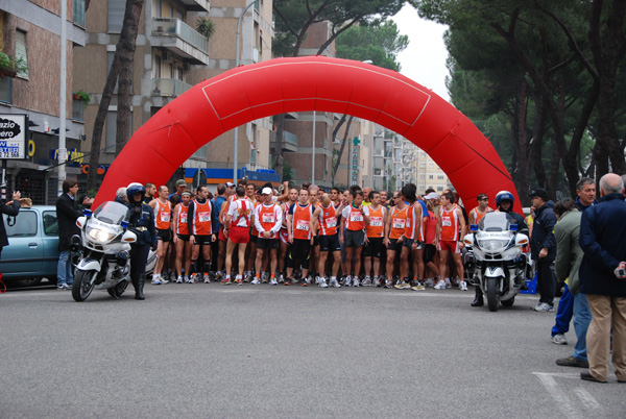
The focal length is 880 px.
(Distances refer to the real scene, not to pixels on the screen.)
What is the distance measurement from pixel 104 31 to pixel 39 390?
1473 inches

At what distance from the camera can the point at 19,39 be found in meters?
25.7

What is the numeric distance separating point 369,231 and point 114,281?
5660 mm

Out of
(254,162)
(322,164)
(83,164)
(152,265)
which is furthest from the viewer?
(322,164)

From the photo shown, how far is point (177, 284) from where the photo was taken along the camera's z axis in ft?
54.5

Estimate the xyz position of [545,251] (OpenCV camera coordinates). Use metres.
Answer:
(3.18, 0.58, 11.99)

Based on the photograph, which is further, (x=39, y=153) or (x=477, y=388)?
(x=39, y=153)

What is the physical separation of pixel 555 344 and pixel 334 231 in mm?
7489

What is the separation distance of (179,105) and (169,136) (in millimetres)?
689

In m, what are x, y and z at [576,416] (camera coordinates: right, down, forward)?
(1.83, 1.44, 6.08)

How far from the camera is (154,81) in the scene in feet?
139

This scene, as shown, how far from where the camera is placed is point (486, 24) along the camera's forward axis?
25078 mm

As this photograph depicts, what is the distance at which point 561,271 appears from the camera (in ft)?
28.9

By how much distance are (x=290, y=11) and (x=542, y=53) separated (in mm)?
29939

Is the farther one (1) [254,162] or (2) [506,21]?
(1) [254,162]

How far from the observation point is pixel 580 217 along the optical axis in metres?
8.42

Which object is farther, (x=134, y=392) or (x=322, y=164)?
(x=322, y=164)

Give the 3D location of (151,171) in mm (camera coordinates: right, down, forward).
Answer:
(-3293, -778, 17875)

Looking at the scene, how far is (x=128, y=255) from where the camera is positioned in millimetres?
13062

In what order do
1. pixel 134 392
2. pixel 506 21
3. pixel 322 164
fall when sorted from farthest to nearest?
pixel 322 164 > pixel 506 21 > pixel 134 392

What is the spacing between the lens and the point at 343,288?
1645 centimetres

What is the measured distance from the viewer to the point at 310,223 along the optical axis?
1656 centimetres

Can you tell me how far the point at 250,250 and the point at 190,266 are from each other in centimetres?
125
